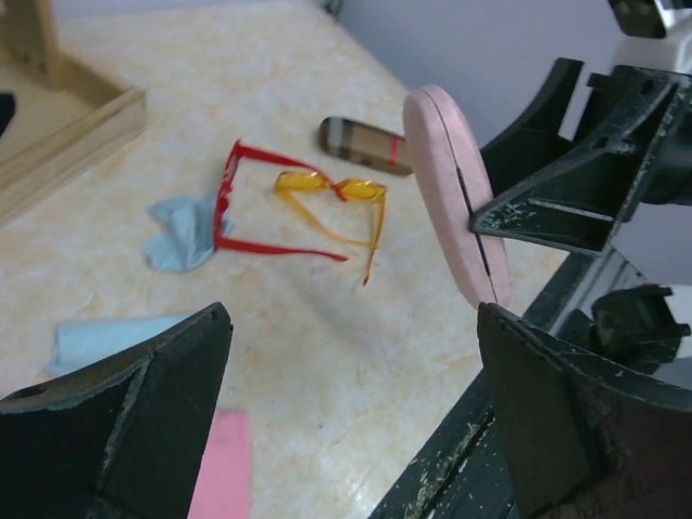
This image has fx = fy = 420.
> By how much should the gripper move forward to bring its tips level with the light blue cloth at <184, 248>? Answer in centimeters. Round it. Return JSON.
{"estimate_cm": 20}
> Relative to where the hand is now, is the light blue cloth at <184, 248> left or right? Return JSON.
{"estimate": "left"}
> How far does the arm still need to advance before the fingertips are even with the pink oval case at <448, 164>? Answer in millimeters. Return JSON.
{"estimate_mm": 110}
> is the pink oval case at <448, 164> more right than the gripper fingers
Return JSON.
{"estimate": true}
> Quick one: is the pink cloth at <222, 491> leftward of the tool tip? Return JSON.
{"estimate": true}
